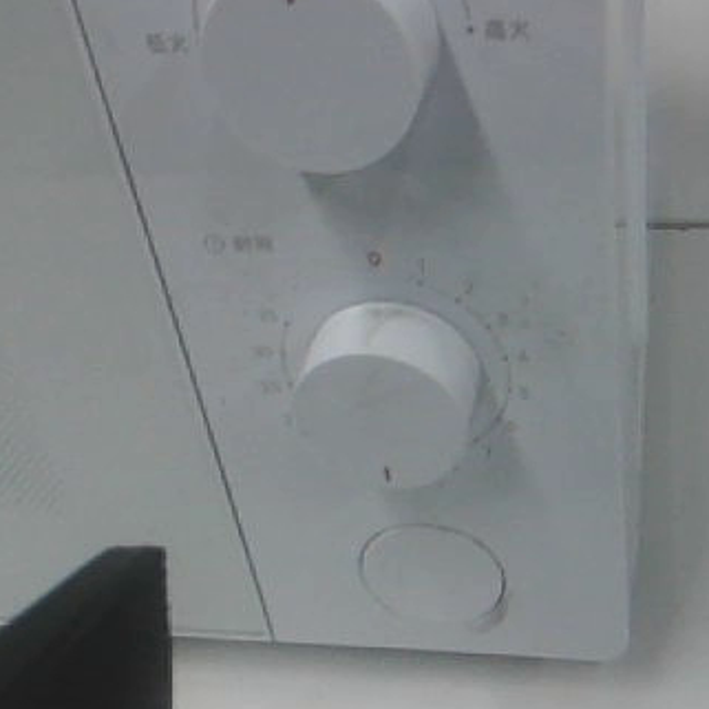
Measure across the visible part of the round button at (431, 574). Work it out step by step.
Real size ≈ 3.6 cm
Edges: (361, 560), (504, 589)
Size in pixels = √((504 - 361)² + (589 - 560)²) = 146 px
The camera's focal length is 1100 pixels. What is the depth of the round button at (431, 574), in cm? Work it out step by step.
Distance = focal length · real size / size in pixels = 1100 · 3.6 / 146 = 27.1 cm
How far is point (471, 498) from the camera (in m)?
0.256
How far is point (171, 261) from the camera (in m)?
0.229
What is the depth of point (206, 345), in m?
0.241
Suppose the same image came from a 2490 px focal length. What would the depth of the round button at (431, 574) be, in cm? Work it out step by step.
Distance = focal length · real size / size in pixels = 2490 · 3.6 / 146 = 61.4 cm
